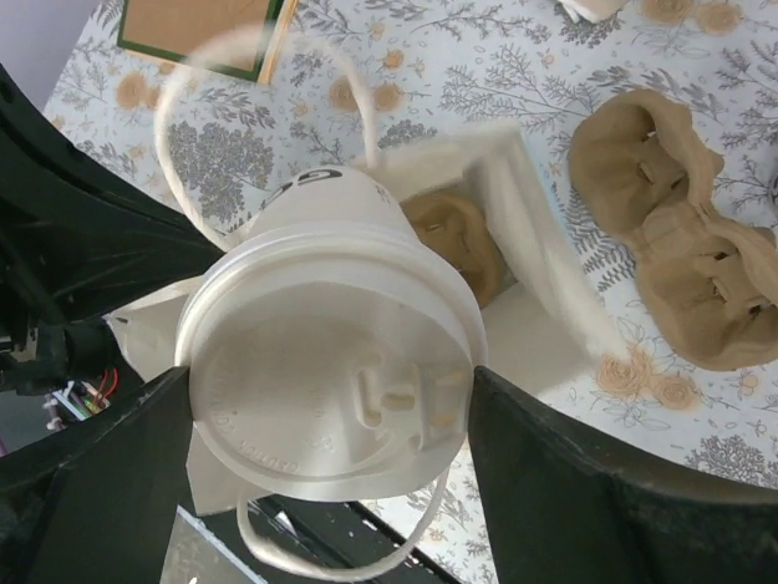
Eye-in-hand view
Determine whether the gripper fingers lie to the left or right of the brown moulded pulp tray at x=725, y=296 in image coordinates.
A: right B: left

B

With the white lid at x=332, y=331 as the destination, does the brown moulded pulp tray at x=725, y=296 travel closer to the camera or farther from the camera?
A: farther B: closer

B

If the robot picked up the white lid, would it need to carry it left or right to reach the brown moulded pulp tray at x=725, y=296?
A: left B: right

B

